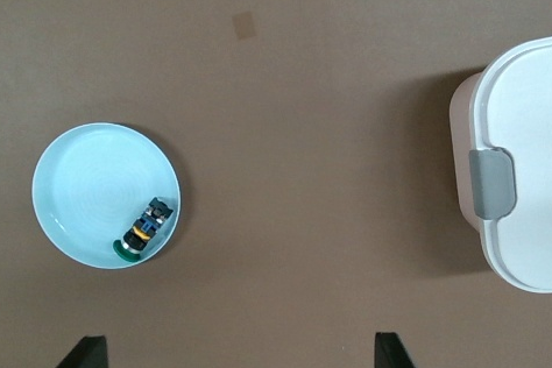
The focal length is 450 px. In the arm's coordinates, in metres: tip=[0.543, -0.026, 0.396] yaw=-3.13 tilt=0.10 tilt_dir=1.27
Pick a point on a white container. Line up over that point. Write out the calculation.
White container: pixel (546, 125)
Spot straight below the gripper: (274, 163)
Gap right in the picture ~ 0.245 m
Gap up in the picture ~ 0.056 m
Picture right, in the arm's axes = (cos(yaw), sin(yaw)) = (cos(-3.13), sin(-3.13)) = (-1.000, -0.012)
Picture up, in the arm's axes = (-sin(yaw), cos(yaw)) = (0.012, -1.000)
Move = gap right * picture right + gap up * picture up = 0.245 * (-1.000, -0.012) + 0.056 * (0.012, -1.000) = (-0.244, -0.059) m
Target = tip + move = (0.543, -0.026) + (-0.244, -0.059) = (0.299, -0.085) m
Distance to move = sqrt((-0.244)**2 + (-0.059)**2) = 0.251 m
Lined up before moving (within 0.02 m)? 0.251 >= 0.02, so no
